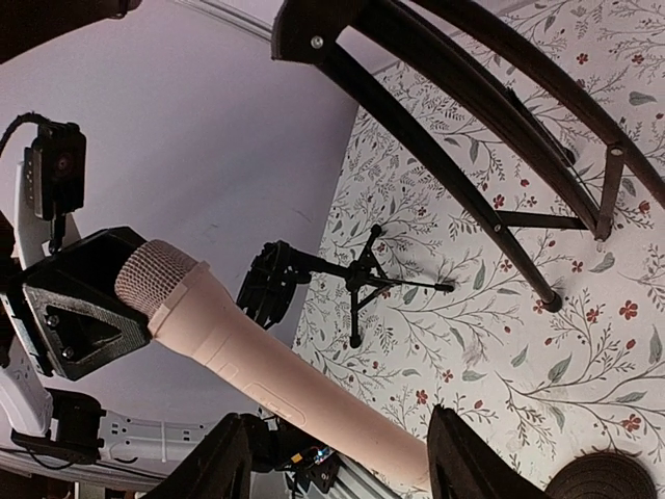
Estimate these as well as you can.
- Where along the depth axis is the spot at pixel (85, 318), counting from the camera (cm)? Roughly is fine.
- 16 centimetres
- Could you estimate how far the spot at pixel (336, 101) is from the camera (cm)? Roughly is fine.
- 80 centimetres
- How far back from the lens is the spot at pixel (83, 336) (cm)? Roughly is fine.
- 16 centimetres
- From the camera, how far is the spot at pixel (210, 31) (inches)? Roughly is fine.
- 25 inches
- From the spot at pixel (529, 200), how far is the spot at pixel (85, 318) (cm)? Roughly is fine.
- 41 centimetres
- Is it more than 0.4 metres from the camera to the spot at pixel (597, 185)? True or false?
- False
